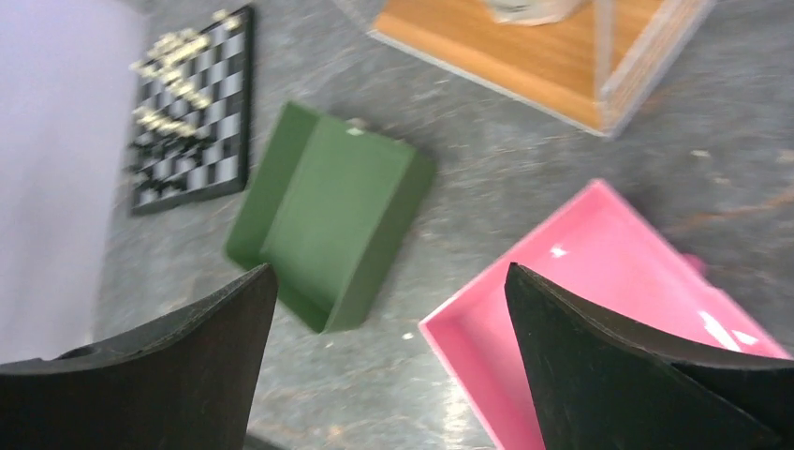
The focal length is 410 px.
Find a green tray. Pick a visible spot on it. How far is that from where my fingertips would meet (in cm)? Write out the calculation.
Where the fingertips would meet: pixel (389, 273), depth ≈ 14.9 cm
Green tray: pixel (343, 180), depth ≈ 46.8 cm
Forward = object depth - fingertip depth = 46.8 - 14.9 = 31.9 cm
Right of the fingertips ≈ -5.8 cm
Down from the fingertips ≈ -7.0 cm
Distance = √(forward² + right² + down²) = √(31.9² + (-5.8)² + (-7.0)²) = 33.2 cm
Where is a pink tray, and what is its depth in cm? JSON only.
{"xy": [594, 248], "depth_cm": 32.2}
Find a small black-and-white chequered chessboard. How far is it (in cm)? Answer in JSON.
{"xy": [219, 70], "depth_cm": 59.9}
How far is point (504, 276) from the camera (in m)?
0.336
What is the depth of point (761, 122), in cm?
28.4
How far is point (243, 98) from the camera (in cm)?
56.2
